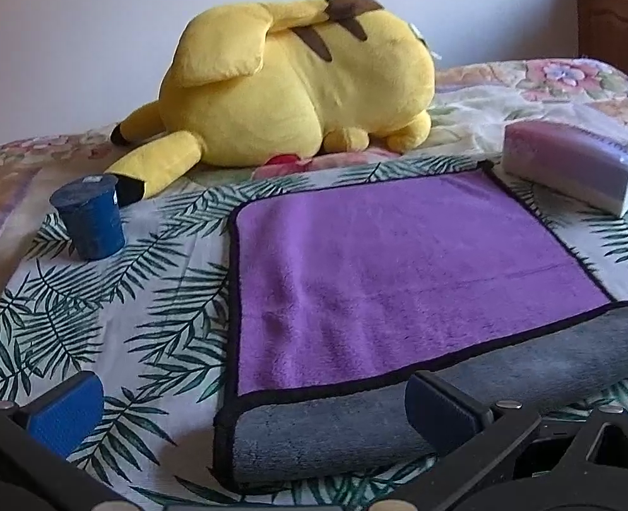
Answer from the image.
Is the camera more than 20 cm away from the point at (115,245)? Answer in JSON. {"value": true}
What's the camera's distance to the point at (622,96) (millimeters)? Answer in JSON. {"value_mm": 789}
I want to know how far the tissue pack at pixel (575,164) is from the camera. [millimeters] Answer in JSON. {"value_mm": 426}
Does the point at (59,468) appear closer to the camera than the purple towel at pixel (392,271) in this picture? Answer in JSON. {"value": true}
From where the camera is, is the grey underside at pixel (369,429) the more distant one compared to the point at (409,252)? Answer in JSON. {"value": false}
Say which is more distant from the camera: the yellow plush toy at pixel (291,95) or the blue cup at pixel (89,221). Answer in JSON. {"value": "yellow plush toy"}
